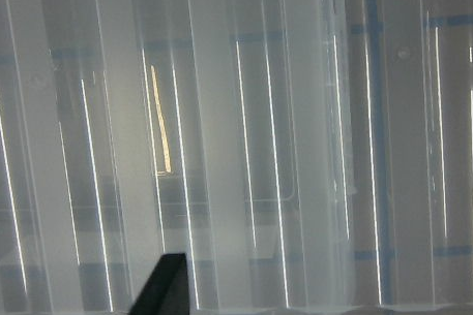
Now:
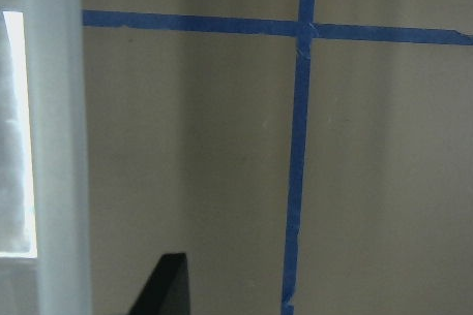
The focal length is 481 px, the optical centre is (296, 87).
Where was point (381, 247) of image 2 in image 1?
out of view
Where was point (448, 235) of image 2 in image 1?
out of view
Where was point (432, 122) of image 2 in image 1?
out of view
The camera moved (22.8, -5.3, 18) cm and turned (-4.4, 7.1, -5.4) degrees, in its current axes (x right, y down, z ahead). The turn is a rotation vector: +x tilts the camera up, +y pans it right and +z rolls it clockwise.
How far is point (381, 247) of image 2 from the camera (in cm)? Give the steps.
Match in image 1: out of view, so can't triangulate
Depth ~ 34.6 cm
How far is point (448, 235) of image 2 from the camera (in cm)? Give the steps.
Match in image 1: out of view, so can't triangulate
Depth ~ 34.7 cm
